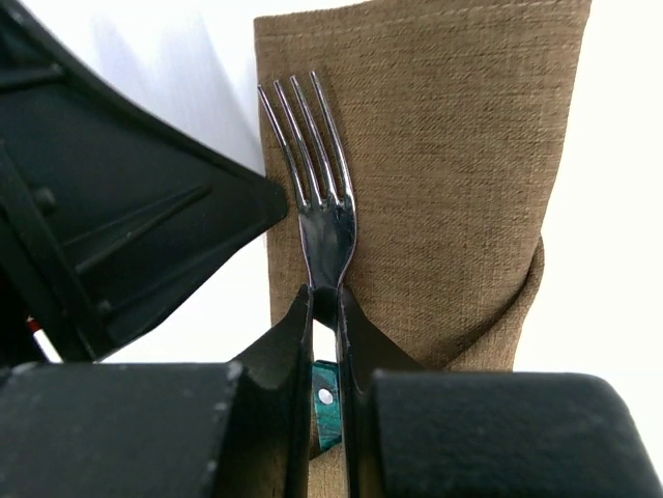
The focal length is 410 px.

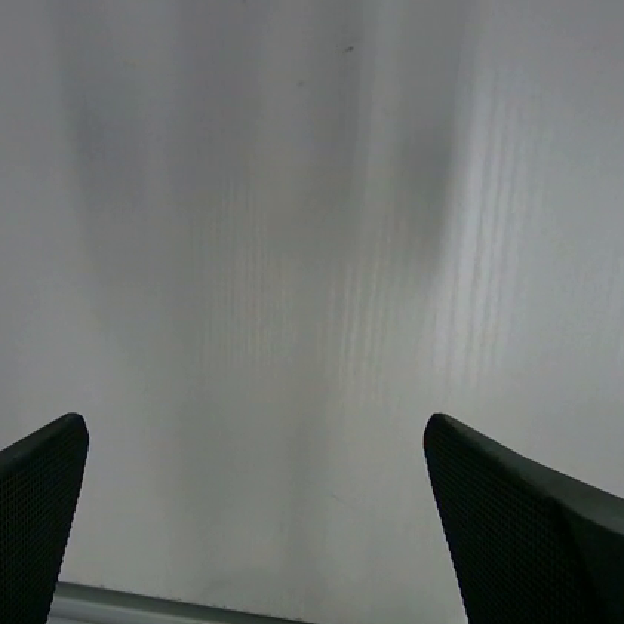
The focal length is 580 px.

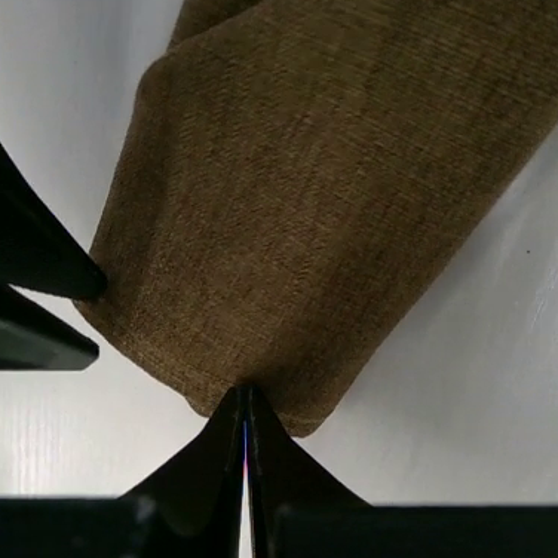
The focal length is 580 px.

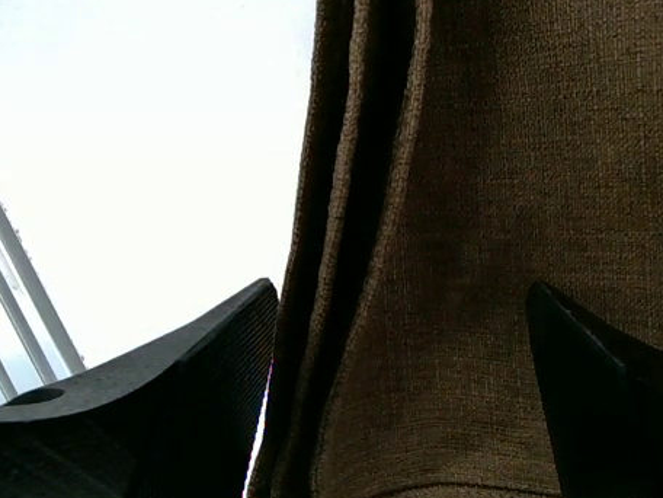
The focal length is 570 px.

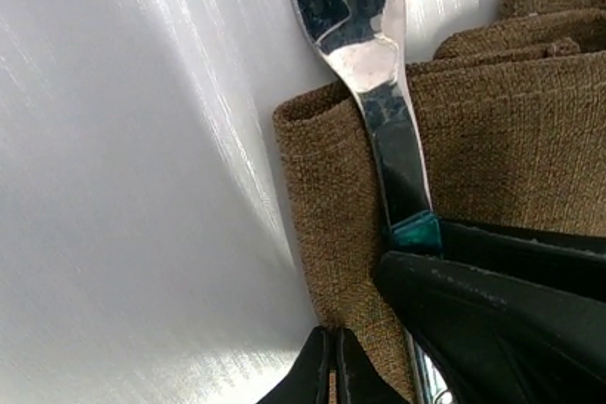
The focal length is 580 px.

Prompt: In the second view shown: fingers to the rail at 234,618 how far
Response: 23.3 cm

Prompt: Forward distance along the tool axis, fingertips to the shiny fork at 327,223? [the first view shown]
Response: 1.8 cm

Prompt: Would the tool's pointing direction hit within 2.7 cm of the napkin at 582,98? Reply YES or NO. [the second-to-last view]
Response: NO

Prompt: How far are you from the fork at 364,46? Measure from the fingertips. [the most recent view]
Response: 7.3 cm

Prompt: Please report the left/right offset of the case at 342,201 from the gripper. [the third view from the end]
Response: right: 2.2 cm

